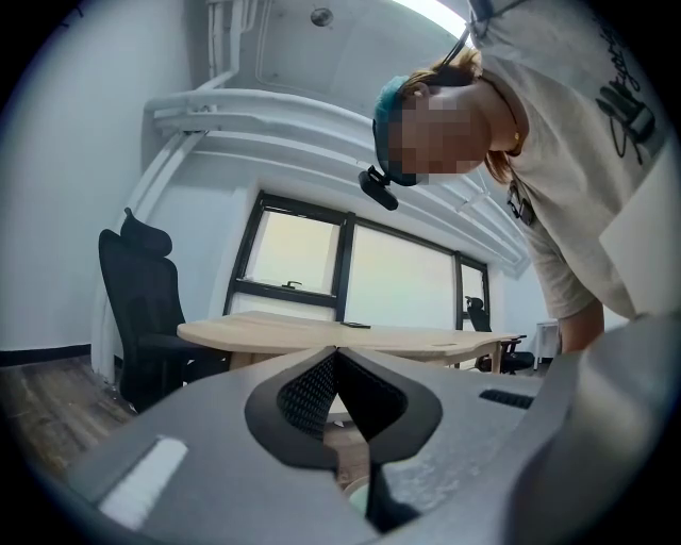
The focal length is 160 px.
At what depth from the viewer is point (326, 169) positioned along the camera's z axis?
4.248 ft

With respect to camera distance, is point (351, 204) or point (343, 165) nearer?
point (343, 165)

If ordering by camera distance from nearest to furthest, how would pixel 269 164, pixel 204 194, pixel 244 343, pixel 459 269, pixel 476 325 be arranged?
pixel 244 343, pixel 204 194, pixel 269 164, pixel 476 325, pixel 459 269

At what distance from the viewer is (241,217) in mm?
1094

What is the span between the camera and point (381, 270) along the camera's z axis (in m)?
1.63

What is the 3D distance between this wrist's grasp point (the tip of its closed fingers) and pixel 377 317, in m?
1.51

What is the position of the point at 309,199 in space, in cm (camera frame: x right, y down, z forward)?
(-26.7, -64.8, 145.2)

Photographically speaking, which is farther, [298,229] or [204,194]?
[298,229]

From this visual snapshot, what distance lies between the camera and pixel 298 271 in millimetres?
1386

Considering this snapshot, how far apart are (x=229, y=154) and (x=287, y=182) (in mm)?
616

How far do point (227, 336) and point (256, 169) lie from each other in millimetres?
1357

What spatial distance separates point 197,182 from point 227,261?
73.3 centimetres

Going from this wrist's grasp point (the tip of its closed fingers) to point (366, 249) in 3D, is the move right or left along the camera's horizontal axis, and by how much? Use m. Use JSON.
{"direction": "right", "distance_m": 0.296}

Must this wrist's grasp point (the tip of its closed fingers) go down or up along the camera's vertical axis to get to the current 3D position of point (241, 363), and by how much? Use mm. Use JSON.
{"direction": "down", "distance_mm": 157}

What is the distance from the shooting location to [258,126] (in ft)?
2.85

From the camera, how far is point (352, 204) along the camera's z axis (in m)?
1.45

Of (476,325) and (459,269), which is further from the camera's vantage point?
(459,269)

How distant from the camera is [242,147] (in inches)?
42.63

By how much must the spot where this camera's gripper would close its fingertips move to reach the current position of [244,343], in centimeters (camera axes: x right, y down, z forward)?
(-17.5, 8.4, 14.0)

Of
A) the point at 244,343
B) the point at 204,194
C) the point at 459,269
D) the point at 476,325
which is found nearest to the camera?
the point at 244,343

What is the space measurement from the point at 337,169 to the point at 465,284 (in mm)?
2246

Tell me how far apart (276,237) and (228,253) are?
1.560ft

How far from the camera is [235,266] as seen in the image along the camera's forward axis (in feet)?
3.80

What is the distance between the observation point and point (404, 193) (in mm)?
1471

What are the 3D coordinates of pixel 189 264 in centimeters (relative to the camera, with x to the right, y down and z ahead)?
(-97.0, -1.9, 84.0)

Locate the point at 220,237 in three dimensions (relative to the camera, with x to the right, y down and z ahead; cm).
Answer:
(-78.7, -20.0, 94.0)
